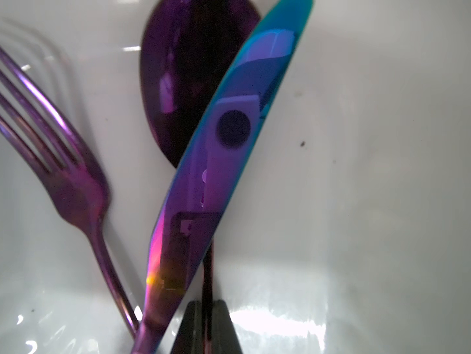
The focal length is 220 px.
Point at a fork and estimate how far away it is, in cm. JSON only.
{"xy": [63, 164], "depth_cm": 8.0}
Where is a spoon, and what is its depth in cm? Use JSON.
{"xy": [196, 34], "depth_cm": 6.7}
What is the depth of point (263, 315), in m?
0.09
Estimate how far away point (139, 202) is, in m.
0.09
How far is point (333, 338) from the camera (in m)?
0.10
